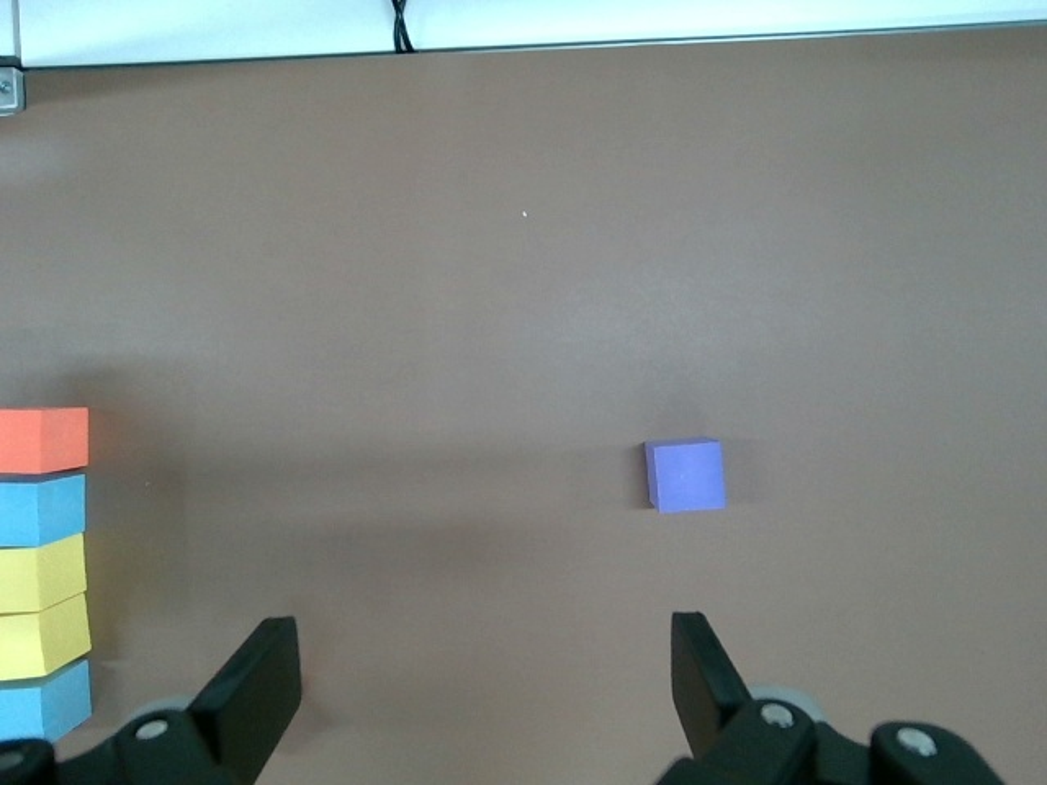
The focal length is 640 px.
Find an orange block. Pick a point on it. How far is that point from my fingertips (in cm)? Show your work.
Where the fingertips would meet: at (485, 625), depth ≈ 16.4 cm
Orange block: at (41, 440), depth ≈ 58.4 cm
Ahead = object depth - fingertip depth = 58.4 - 16.4 = 42.0 cm
Right of the fingertips ≈ -44.2 cm
Down from the fingertips ≈ -1.7 cm
Straight-line distance = √(ahead² + right² + down²) = √(42.0² + (-44.2)² + (-1.7)²) = 61.0 cm
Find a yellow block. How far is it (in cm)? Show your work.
Location: (44, 576)
Edges: (37, 548), (47, 606)
Span in pixels = √((47 - 37)² + (606 - 548)²) = 59 px
True span ≈ 5.8 cm
Distance = focal length · true span / span in pixels = 640 · 5.8 / 59 = 62.9 cm
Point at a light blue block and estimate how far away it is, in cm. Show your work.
Location: (41, 507)
Edges: (42, 478), (42, 543)
Span in pixels = 543 - 478 = 65 px
True span ≈ 6.2 cm
Distance = focal length · true span / span in pixels = 640 · 6.2 / 65 = 61.0 cm
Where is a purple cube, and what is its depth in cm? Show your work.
Location: (684, 466)
Edges: (648, 478), (721, 472)
Span in pixels = √((721 - 648)² + (478 - 472)²) = 73 px
True span ≈ 6.5 cm
Distance = focal length · true span / span in pixels = 640 · 6.5 / 73 = 57.0 cm
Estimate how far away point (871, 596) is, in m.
0.61
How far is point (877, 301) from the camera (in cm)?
60.6
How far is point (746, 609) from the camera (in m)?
0.62
